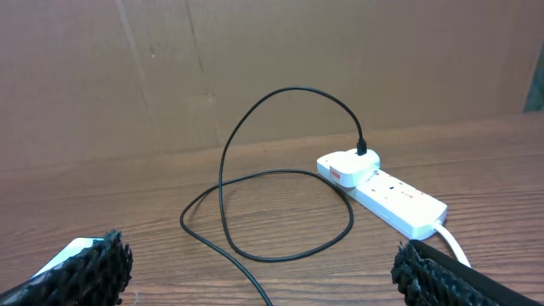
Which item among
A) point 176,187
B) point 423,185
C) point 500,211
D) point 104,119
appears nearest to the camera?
point 500,211

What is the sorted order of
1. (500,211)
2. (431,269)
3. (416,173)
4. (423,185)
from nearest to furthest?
(431,269) < (500,211) < (423,185) < (416,173)

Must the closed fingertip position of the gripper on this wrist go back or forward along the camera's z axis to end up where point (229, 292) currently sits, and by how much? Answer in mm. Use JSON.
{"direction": "forward", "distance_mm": 199}

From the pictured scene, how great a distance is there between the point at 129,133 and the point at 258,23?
1.293 feet

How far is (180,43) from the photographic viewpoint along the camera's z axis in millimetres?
561

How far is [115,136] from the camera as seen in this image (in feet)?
2.174

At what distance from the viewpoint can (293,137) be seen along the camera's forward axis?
633mm

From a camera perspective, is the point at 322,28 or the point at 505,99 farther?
the point at 505,99

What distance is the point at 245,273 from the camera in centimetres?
29.9

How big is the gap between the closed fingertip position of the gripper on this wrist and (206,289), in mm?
248

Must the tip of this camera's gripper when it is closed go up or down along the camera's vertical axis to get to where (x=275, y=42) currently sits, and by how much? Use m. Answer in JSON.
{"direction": "up", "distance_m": 0.253}

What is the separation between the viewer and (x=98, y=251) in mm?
78

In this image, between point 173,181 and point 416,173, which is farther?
point 173,181

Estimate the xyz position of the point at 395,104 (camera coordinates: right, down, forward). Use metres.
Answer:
(0.269, -0.103, 0.586)

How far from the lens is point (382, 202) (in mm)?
350

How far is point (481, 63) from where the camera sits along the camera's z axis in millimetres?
539

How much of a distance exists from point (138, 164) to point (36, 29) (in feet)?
1.123

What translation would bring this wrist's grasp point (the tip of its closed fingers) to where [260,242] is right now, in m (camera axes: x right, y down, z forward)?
(-0.011, 0.081, 0.259)

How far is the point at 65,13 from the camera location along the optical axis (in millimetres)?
548

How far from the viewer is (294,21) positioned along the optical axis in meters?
0.530

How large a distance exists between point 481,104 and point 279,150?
435mm

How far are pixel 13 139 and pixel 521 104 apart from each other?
3.861ft

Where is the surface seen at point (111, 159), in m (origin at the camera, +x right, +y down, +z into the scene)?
(-0.390, 0.018, 0.677)

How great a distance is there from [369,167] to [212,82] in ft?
1.224

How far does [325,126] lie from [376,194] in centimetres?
27.7

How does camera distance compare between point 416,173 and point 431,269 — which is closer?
point 431,269

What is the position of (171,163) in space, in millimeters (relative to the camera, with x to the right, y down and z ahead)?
(-216, 25, 607)
